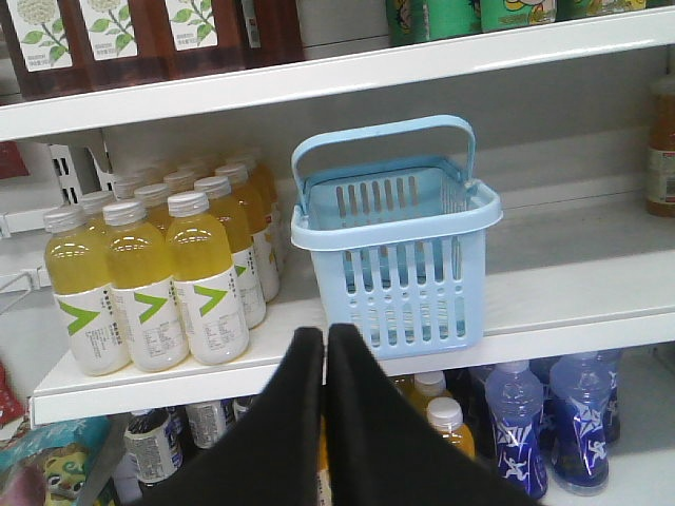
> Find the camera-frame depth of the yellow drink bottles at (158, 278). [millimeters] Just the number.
540
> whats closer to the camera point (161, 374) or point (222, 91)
point (222, 91)
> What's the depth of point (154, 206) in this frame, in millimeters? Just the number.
585
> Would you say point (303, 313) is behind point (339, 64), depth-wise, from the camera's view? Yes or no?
yes
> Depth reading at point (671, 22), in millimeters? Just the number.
440
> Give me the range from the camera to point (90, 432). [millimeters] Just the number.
817
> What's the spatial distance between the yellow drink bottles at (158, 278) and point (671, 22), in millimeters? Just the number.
525
